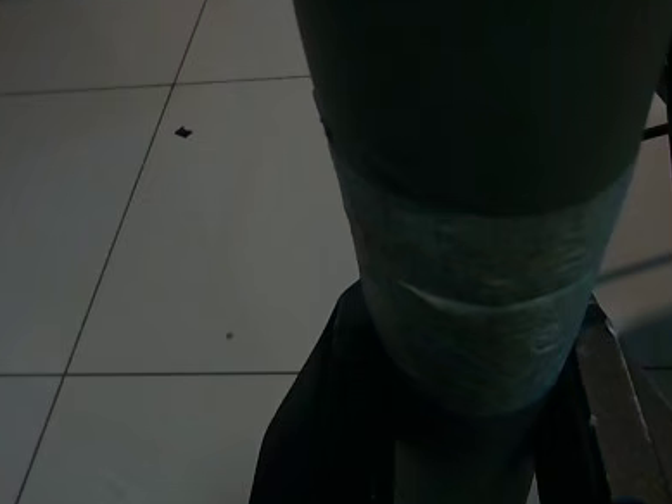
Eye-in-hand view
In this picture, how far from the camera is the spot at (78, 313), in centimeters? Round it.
Its depth is about 96 cm.
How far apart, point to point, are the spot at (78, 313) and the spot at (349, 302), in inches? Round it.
Close to 37 in.
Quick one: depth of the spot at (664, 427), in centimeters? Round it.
Roughly 7 cm.
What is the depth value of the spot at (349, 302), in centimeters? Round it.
About 8 cm from the camera.
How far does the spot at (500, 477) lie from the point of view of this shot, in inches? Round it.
That's 3 in.
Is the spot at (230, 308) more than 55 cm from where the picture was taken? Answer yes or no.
Yes
